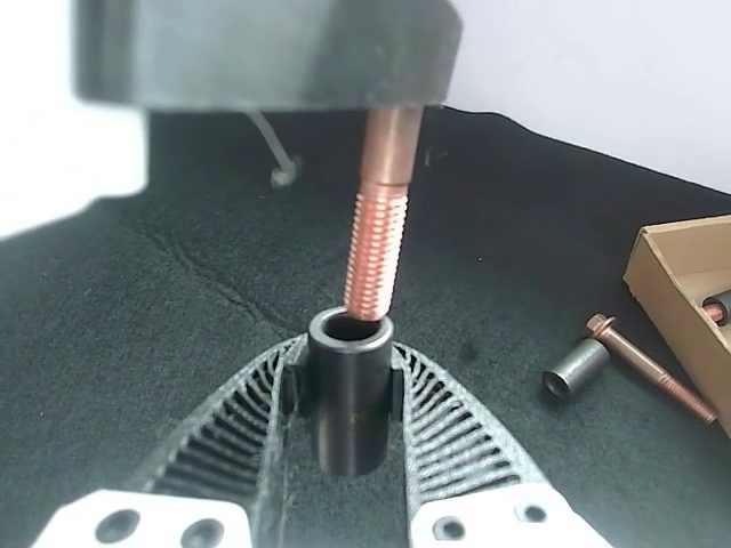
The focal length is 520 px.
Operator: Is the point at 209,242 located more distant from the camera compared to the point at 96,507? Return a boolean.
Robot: true
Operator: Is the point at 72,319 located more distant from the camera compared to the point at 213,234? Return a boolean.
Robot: false
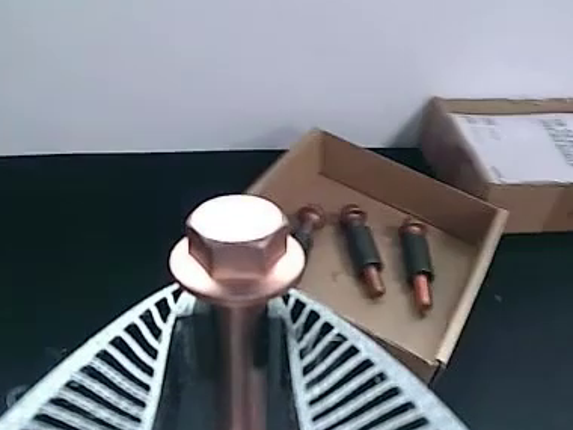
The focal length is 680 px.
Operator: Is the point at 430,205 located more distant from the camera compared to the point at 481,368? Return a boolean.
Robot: true
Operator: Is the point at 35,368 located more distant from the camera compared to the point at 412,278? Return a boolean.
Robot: false
